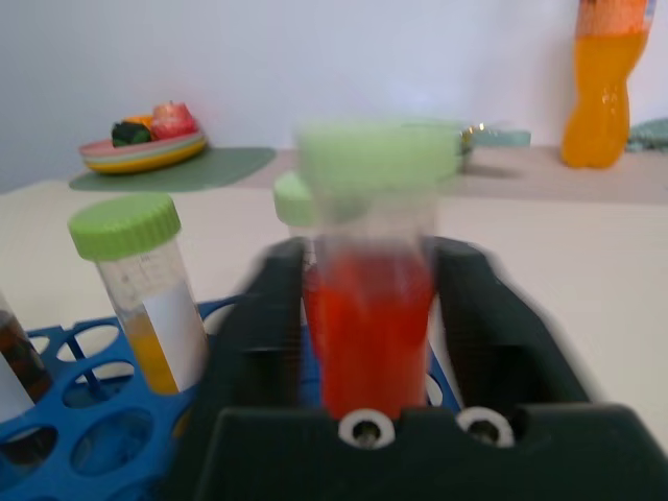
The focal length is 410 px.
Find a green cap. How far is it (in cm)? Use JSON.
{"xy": [123, 227], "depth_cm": 13.0}
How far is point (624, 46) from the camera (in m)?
0.395
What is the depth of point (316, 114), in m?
0.646
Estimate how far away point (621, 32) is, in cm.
39.0
